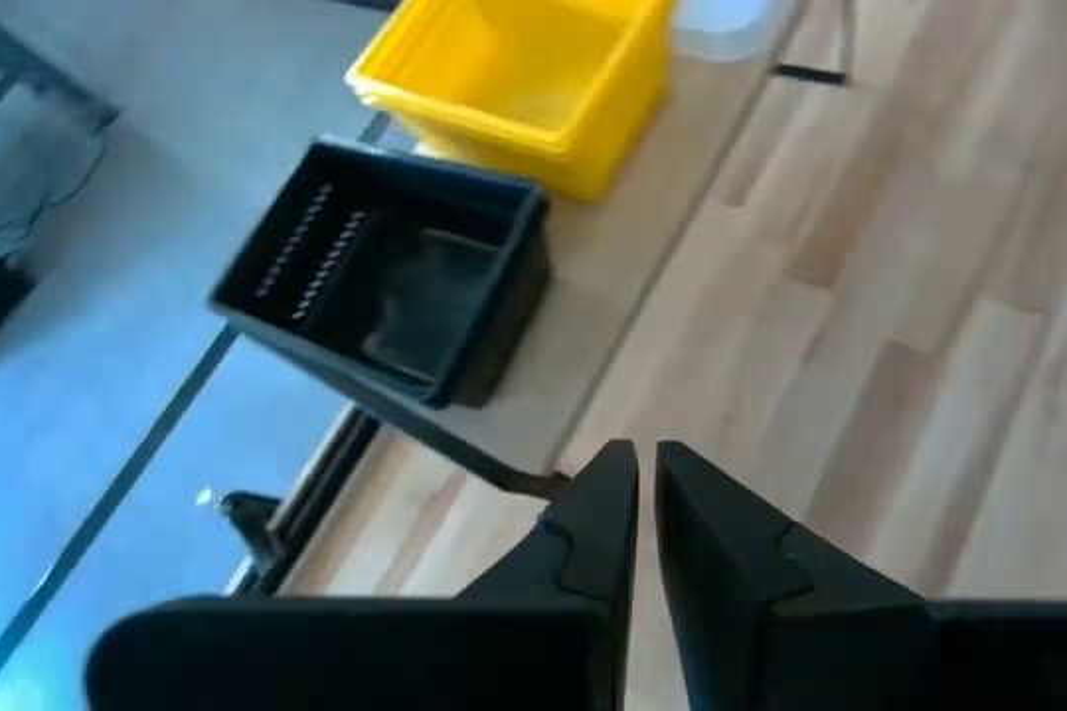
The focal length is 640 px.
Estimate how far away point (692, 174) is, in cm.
35.2
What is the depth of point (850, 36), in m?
0.530
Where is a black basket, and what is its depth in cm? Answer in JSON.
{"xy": [388, 267], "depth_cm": 39.5}
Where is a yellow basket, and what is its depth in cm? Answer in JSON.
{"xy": [524, 79], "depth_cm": 39.7}
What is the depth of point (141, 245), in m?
2.162
